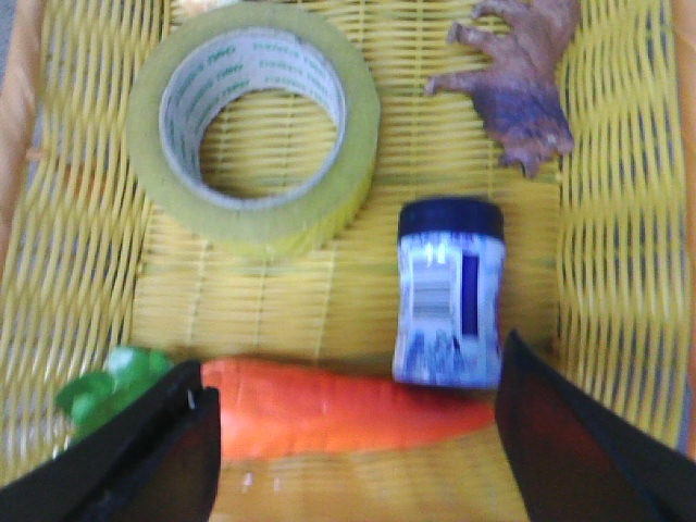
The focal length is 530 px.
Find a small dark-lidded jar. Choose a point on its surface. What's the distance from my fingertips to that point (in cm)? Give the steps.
Where the fingertips would meet: at (358, 395), depth ≈ 11.7 cm
Small dark-lidded jar: at (448, 295), depth ≈ 22.4 cm
Forward = object depth - fingertip depth = 22.4 - 11.7 = 10.7 cm
Right of the fingertips ≈ 4.1 cm
Down from the fingertips ≈ -1.2 cm
Straight-line distance = sqrt(forward^2 + right^2 + down^2) = sqrt(10.7^2 + 4.1^2 + (-1.2)^2) = 11.5 cm
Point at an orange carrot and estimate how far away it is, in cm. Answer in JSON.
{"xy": [338, 409], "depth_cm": 22.7}
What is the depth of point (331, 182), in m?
0.229
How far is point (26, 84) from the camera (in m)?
0.239
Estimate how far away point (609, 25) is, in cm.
26.0
